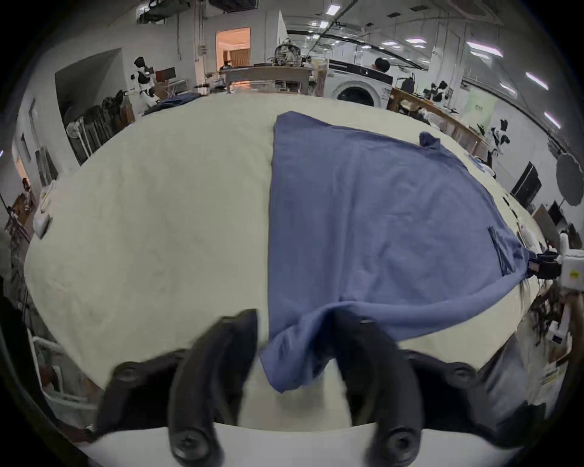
What's the straight distance from the spot at pixel (414, 261) over to the spot at pixel (301, 296) in mm?
140 mm.
How far is it from the spot at pixel (183, 339) over to the spot at pixel (281, 155) in mm?
268 mm.
The spot at pixel (183, 339) is how far from the camera in mm?
104 mm.
what is distance of the spot at pixel (281, 155) to the camera
(in mm)
258 mm.
What's the camera depth reading for the spot at pixel (221, 141) in mm?
282 mm.
